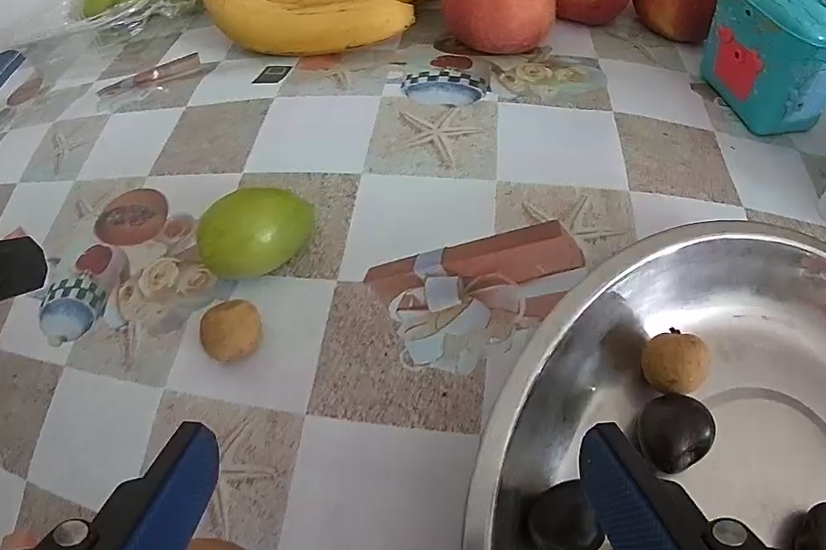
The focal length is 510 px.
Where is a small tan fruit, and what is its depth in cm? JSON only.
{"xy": [230, 331], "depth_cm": 19.2}
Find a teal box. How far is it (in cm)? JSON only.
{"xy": [775, 50], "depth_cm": 19.6}
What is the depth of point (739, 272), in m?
0.178
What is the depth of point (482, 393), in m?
0.187
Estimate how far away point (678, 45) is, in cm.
29.8
